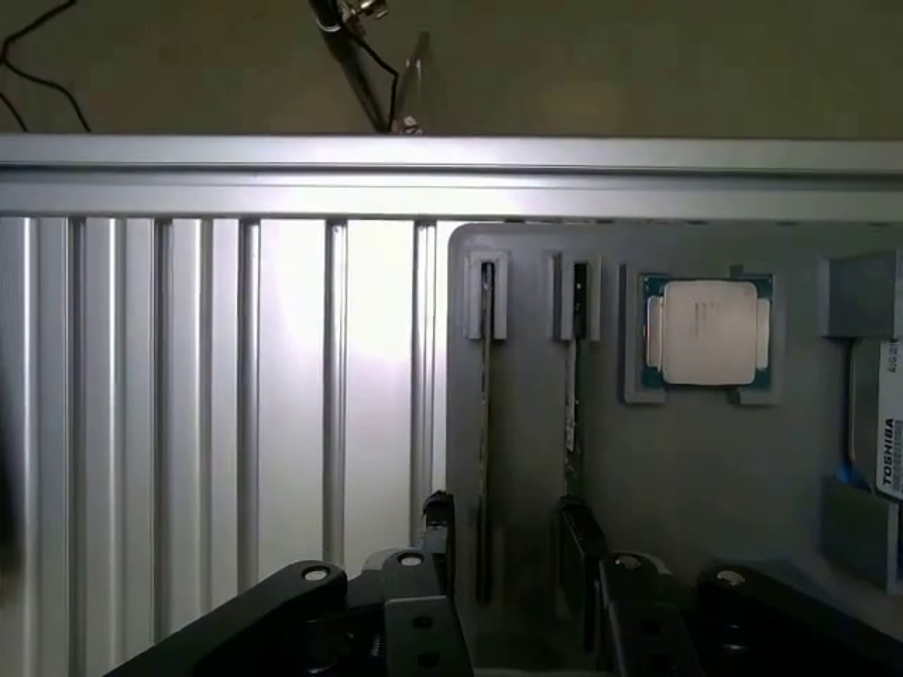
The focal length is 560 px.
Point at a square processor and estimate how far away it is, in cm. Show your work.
Location: (707, 330)
Opposite edges: (645, 331), (769, 331)
Span in pixels = 769 - 645 = 124 px
Physical span ≈ 5.0 cm
Distance from the camera = focal length · physical span / span in pixels = 560 · 5.0 / 124 = 22.6 cm
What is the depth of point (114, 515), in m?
0.252
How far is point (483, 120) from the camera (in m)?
1.082
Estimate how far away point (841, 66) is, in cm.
108.8
